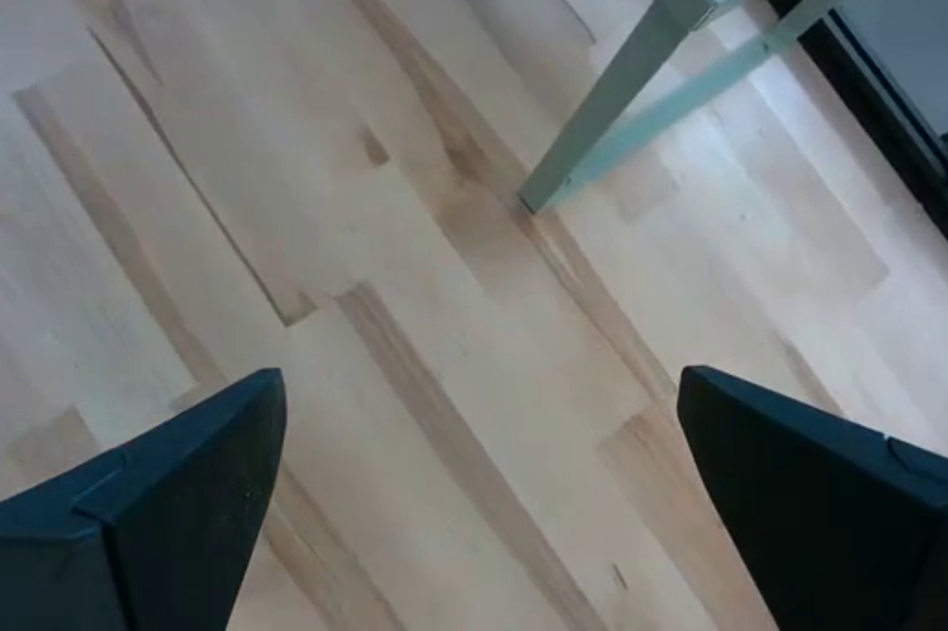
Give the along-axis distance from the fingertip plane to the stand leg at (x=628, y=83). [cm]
Around 12.3 centimeters to go.
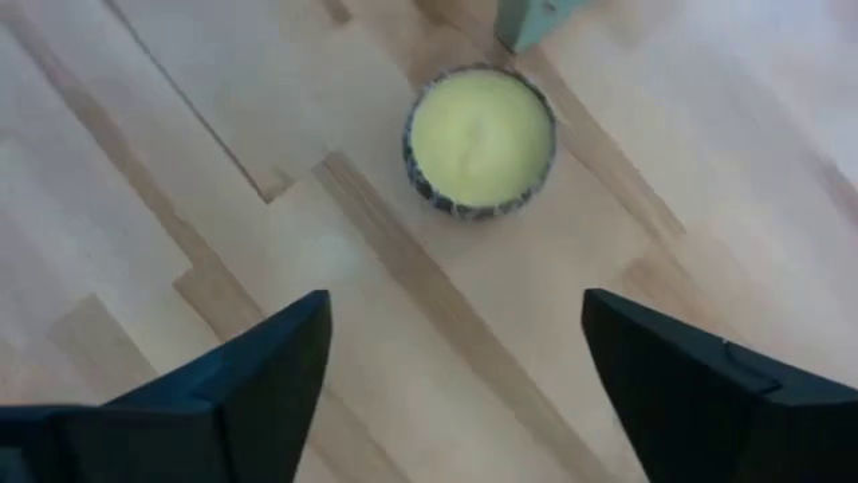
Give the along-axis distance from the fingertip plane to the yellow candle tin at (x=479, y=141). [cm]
Around 8.1 centimeters to go.
